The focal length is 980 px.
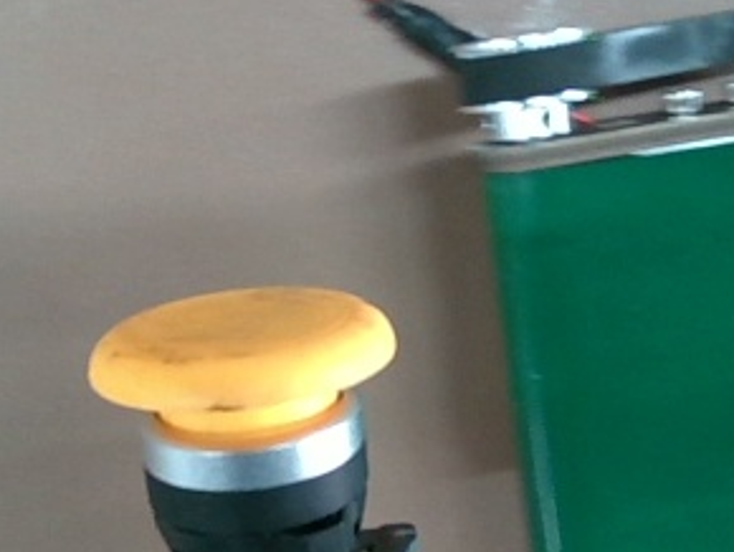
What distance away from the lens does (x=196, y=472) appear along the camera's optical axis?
115 millimetres

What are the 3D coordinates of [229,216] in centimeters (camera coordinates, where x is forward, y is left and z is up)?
(27.4, 3.8, 1.6)

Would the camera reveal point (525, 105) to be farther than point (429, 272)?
No

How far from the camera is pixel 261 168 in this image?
0.891ft

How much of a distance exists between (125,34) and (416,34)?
77 millimetres

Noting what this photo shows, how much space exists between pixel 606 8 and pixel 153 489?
0.199 meters

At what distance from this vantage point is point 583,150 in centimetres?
20.8

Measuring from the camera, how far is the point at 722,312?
0.218m

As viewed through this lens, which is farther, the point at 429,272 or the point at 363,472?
the point at 429,272

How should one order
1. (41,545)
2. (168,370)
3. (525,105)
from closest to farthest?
(168,370)
(525,105)
(41,545)

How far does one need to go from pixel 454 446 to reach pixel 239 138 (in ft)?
0.364

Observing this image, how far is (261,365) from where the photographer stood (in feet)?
0.374

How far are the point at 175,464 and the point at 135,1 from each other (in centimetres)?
17.6

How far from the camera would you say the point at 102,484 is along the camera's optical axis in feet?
0.951

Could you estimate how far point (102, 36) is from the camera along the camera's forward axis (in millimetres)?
261

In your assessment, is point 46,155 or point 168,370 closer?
point 168,370

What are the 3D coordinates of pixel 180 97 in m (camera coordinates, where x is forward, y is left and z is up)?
(0.266, 0.050, 0.048)

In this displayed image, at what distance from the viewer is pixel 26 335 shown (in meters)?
0.278

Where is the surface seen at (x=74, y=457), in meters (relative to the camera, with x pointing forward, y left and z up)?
(0.287, 0.087, -0.054)

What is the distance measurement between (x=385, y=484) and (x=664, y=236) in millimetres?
124

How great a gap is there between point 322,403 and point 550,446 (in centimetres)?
11.7

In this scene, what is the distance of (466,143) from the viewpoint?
273mm

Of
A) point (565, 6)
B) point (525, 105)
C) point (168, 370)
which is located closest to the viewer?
point (168, 370)
